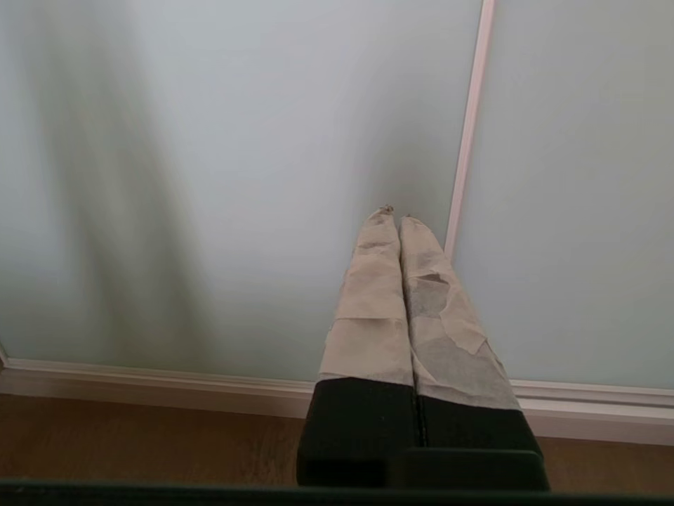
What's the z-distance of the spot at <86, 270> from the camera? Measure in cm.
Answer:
Roughly 72.6 cm.
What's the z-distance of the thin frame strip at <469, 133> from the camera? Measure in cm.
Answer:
Roughly 53.6 cm.
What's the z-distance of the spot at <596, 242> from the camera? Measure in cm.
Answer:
Roughly 59.5 cm.
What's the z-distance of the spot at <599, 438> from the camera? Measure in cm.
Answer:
Roughly 80.0 cm.
